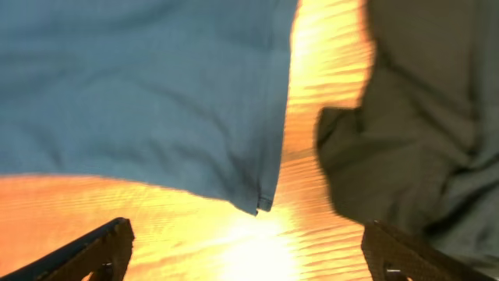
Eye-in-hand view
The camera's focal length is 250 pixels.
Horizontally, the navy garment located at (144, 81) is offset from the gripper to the left.
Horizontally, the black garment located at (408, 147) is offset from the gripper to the right.
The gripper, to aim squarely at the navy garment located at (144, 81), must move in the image up.
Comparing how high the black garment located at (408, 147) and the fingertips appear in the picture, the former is higher.
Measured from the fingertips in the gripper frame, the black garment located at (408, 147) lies 5.9 inches right, 1.3 inches down and 5.5 inches forward.
